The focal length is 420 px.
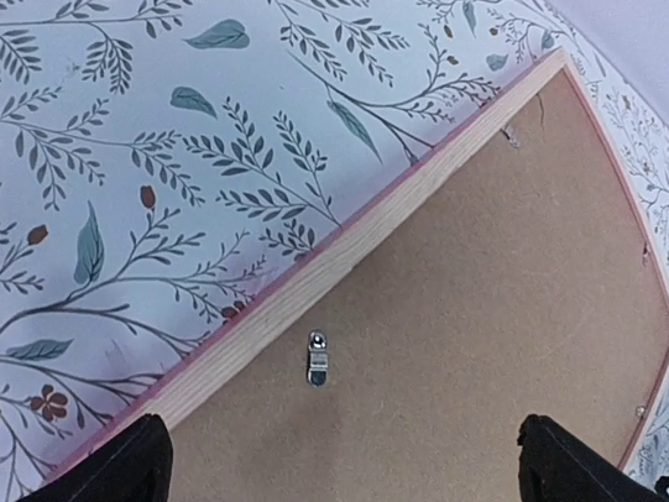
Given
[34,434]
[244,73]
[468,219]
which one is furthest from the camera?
[468,219]

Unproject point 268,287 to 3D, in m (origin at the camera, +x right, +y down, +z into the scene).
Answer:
(-0.029, 0.016, 0.183)

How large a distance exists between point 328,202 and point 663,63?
1.510 ft

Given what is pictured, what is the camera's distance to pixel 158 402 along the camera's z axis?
0.482ft

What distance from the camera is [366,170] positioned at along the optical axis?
0.21m

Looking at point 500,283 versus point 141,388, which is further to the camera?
point 500,283

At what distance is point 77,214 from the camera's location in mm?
150

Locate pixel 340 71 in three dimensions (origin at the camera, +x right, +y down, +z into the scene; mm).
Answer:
(3, -95, 209)

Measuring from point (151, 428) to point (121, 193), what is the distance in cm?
10.6

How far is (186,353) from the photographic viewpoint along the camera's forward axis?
0.539 feet

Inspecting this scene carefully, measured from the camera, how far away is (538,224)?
0.24m

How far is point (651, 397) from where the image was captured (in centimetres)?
31.0

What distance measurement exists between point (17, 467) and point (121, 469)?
4.42 inches

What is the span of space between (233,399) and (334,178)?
0.366 ft

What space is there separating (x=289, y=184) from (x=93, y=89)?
101mm

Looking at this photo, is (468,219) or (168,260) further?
(468,219)

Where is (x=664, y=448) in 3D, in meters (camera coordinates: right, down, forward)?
(0.386, 0.238, 0.353)

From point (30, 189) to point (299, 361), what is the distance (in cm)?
13.5

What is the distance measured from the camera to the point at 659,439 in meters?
0.35

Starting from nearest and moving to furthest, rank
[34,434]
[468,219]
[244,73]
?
[34,434] < [244,73] < [468,219]

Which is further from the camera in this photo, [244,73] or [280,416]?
[244,73]

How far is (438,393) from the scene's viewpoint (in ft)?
0.66

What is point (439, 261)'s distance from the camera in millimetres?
208
